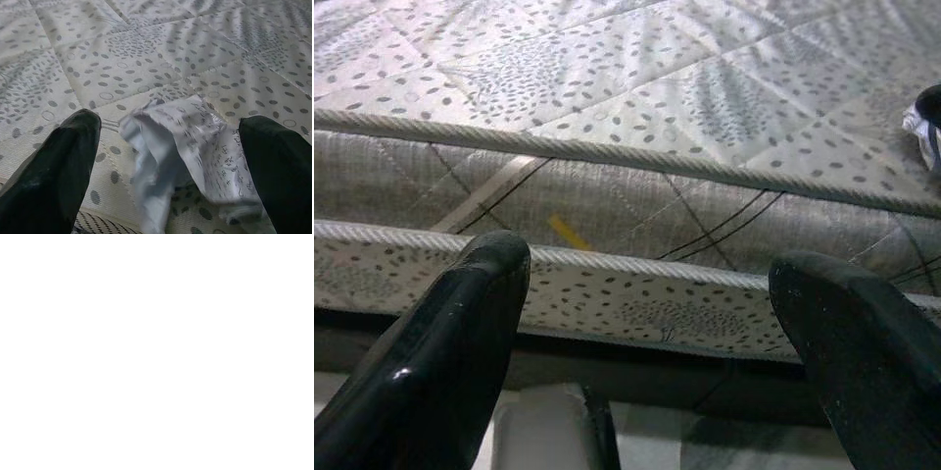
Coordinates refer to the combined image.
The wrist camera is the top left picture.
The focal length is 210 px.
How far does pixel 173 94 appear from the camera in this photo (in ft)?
0.621

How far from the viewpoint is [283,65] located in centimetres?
23.5

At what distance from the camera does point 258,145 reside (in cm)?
8.5

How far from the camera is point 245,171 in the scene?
4.84 inches

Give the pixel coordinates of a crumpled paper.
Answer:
(189, 145)

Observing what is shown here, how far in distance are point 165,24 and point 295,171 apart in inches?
9.66

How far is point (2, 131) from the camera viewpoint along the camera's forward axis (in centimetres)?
14.9

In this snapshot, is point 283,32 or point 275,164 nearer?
point 275,164

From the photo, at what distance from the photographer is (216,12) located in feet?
1.001

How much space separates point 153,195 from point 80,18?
0.765ft

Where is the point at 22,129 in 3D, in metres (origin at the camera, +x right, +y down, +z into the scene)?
(-0.097, 0.009, 0.152)

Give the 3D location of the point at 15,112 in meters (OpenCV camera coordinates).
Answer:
(-0.107, -0.003, 0.161)

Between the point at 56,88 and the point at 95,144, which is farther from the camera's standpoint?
the point at 56,88

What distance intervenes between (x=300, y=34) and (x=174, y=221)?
0.301 m

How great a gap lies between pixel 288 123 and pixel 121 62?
0.526ft

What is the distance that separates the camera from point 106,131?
0.517 ft

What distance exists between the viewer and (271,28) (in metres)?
0.291

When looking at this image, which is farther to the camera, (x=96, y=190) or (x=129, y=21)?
(x=129, y=21)
